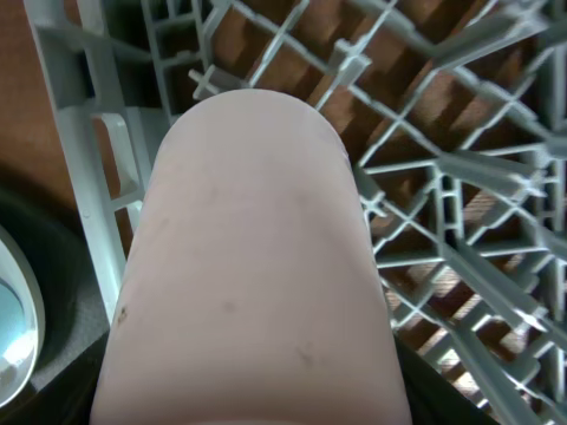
depth from camera for point x=76, y=77
[inches]
5.7 in
Guess how far point x=64, y=370 is from the lens. [inches]
2.9 in
Q: distance between point x=79, y=327 and point x=64, y=370 (inches)?
9.1 in
Which lies at a shorter distance from the camera: point x=225, y=149 or point x=79, y=327?
Point x=225, y=149
